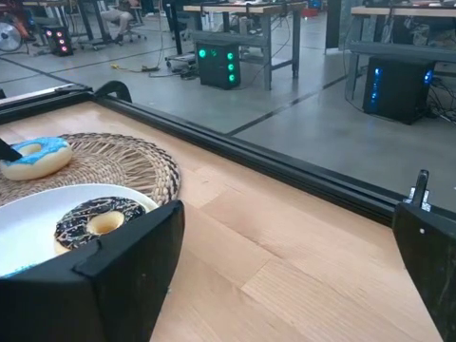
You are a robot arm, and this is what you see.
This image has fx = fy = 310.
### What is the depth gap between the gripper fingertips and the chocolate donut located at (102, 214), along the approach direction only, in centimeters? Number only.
16.7

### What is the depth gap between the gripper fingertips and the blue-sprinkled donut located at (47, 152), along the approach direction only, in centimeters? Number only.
30.6

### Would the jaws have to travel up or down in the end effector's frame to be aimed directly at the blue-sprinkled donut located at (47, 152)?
down

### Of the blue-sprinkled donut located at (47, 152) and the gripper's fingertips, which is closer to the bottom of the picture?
the gripper's fingertips

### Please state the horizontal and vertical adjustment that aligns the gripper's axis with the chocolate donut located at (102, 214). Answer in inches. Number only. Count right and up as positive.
-6.4, -3.4

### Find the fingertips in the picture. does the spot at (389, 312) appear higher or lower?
lower

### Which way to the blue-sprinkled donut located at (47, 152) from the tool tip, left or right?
left

